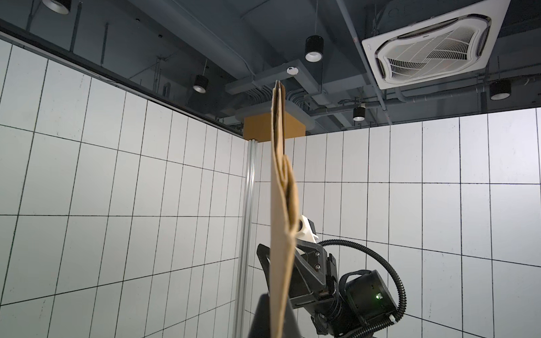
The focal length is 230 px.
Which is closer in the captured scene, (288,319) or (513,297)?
(288,319)

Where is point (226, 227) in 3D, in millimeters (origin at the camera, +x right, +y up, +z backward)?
(-175, -216, -879)

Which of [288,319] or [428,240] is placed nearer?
[288,319]

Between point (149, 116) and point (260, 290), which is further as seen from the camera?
point (260, 290)

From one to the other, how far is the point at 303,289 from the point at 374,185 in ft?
1.556

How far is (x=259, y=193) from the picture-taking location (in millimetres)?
946

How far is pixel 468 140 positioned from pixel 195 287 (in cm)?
89.4

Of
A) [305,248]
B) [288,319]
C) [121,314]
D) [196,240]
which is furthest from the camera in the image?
[196,240]

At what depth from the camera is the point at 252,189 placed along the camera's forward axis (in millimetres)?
968

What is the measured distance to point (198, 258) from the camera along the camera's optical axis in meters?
0.767

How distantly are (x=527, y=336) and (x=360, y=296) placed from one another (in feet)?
1.480

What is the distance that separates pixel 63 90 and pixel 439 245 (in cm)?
95.9

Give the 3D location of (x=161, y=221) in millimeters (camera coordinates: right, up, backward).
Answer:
(-327, -149, -662)

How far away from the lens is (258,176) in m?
0.962

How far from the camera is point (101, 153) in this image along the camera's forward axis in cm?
54.4

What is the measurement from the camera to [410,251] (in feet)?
2.031

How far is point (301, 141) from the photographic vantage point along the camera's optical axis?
86.5 centimetres

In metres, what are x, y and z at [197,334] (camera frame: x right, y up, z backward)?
(-0.251, -0.534, -0.753)

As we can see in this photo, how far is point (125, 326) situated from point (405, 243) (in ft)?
2.561

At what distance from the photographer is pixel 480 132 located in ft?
1.880

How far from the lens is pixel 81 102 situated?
1.688ft

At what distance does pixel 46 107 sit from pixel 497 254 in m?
1.036

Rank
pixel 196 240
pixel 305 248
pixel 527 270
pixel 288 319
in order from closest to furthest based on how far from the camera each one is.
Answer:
pixel 288 319, pixel 305 248, pixel 527 270, pixel 196 240
